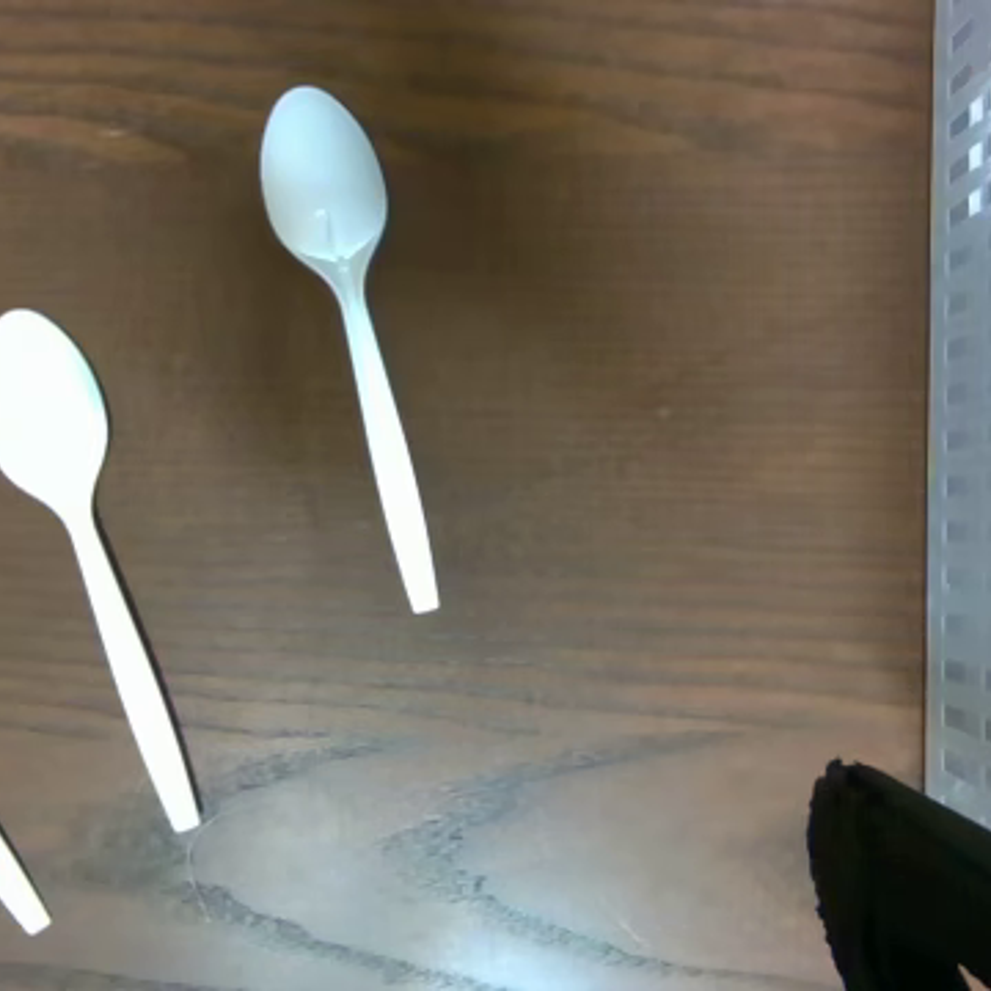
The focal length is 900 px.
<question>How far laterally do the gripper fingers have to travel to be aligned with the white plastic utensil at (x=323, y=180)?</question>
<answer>1.8 centimetres left or so.</answer>
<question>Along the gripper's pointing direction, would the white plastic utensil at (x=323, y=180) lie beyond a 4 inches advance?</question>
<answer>yes</answer>
